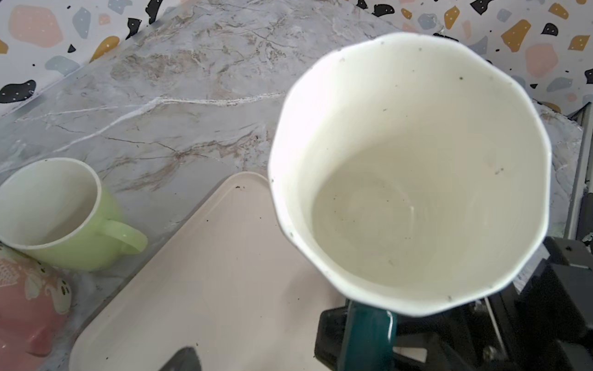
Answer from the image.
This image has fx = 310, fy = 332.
The front-to-back separation from the tray at column 212, row 280 back to the surface at column 272, row 44 is 197 mm.
The surface at column 115, row 182 is at a depth of 407 mm.
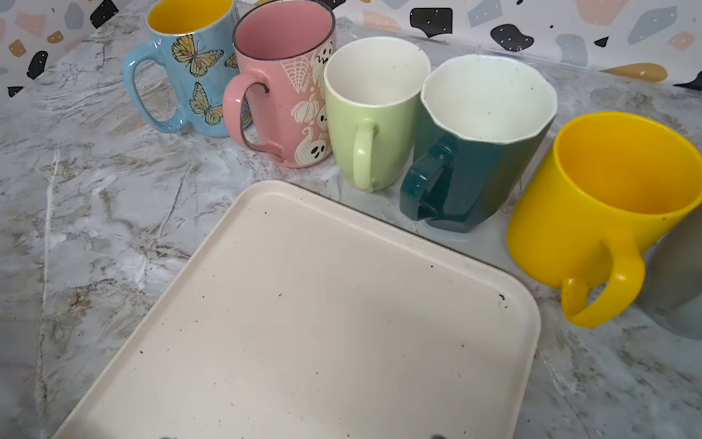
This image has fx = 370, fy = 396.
The front-to-back separation from the yellow mug at column 601, row 207 back to the pink mug at column 284, row 93 is 76 mm.
The pale green mug at column 372, row 110 is at a depth of 278 mm.
